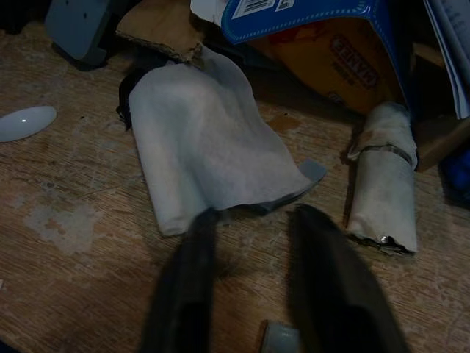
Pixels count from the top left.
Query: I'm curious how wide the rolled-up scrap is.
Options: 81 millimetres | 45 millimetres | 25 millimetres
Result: 25 millimetres
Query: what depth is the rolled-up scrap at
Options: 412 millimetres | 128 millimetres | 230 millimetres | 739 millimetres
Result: 128 millimetres
